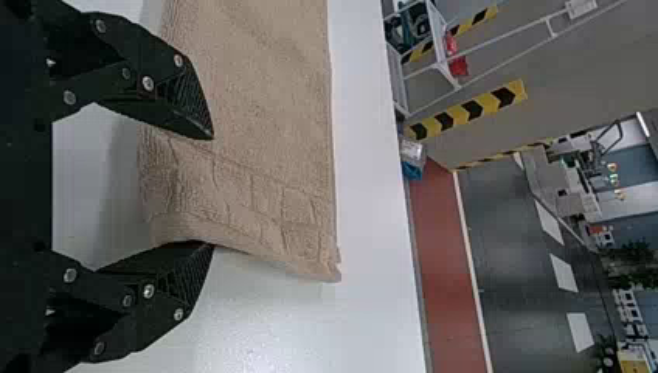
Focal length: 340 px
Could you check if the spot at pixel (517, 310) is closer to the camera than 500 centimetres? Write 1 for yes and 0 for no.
1
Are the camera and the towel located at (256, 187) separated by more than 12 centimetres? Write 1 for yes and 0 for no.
1
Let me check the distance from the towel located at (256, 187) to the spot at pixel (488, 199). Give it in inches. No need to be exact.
153 inches.
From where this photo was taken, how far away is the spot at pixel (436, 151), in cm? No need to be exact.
259 centimetres.
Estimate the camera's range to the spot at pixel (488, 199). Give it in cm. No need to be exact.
371 centimetres.
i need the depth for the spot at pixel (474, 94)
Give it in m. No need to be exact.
2.12 metres.
